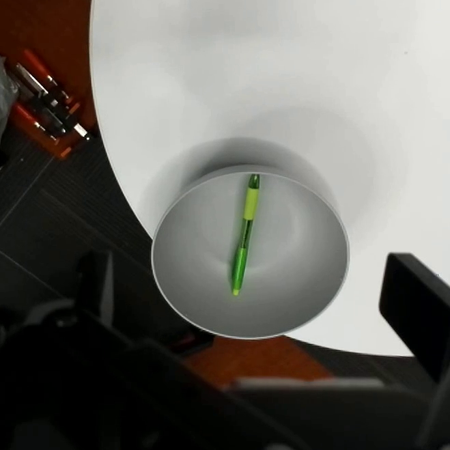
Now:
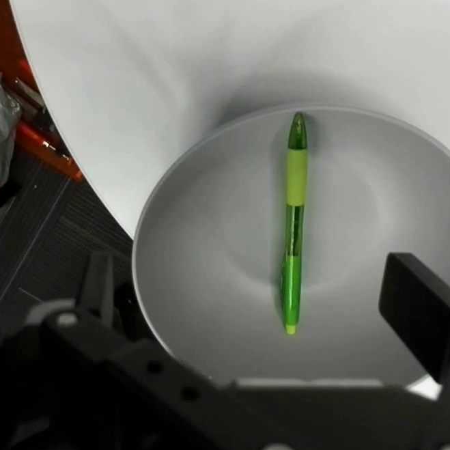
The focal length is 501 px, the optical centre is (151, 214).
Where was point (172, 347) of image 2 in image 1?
[166, 296]
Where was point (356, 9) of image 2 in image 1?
[295, 112]
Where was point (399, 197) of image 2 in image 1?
[307, 220]
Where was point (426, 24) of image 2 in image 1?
[332, 126]
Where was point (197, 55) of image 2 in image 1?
[200, 123]
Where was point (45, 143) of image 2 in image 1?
[36, 123]
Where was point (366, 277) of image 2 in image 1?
[283, 266]
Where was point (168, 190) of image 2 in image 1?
[178, 205]
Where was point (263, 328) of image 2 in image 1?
[218, 290]
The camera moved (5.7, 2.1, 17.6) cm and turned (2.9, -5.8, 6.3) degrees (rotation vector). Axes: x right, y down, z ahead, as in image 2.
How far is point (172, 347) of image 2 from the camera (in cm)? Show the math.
Same point in image 1: (166, 296)
Lens distortion: small
Without the rotation = (166, 296) rotated by (-2.9, 5.8, -6.3) degrees = (228, 318)
Disparity in x = 228 - 172 = 56 px
Pixels from centre = 228 - 151 = 77 px
Depth = (focal length * move right - pixels from centre * move ahead) / disparity = (501 * 5.7 - 77 * 17.6) / 56 = (2855.7 - 1355.2) / 56 = 1500.5 / 56 = 26.8 cm
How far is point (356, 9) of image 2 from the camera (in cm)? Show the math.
Same point in image 1: (295, 112)
Lens distortion: small
Without the rotation = (295, 112) rotated by (-2.9, 5.8, -6.3) degrees = (339, 117)
Disparity in y = 117 - 9 = 108 px
Pixels from centre = 117 - 214 = -97 px
Depth = (focal length * move down - pixels from centre * move ahead) / disparity = (501 * 2.1 - (-97) * 17.6) / 108 = (1052.1 - (-1707.2)) / 108 = 2759.3 / 108 = 25.5 cm
